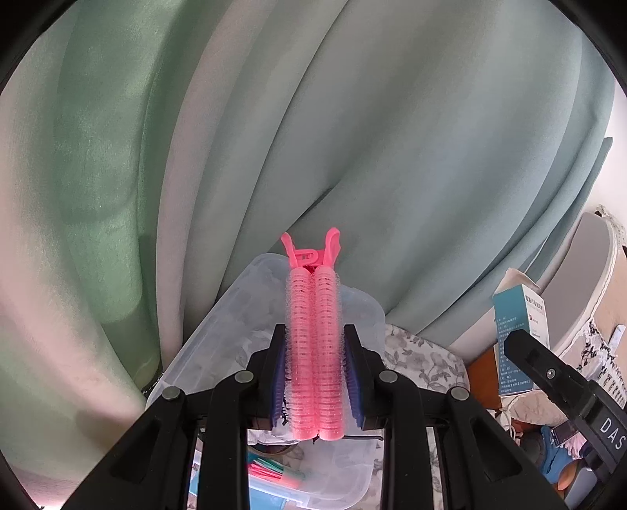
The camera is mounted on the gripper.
Which one is closer to the lens, the point at (277, 208) or the point at pixel (423, 357), in this image? -> point at (277, 208)
From the camera, how far is the point at (388, 175)? [mm] -> 334
Determine whether the pink roller at pixel (314, 353) or the point at (243, 380) is closer to the camera. -> point at (243, 380)
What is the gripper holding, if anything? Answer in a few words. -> A pink ridged hair-clip-like object
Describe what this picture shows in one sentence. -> A black gripper holds a pink ridged object with a clip-like end above a clear plastic container, with pale green and grey curtains behind and some household items on the right.
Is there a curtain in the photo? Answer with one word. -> Yes
Has the point at (386, 137) got more than 700 millimeters of space between it and the camera? True or false? -> False.
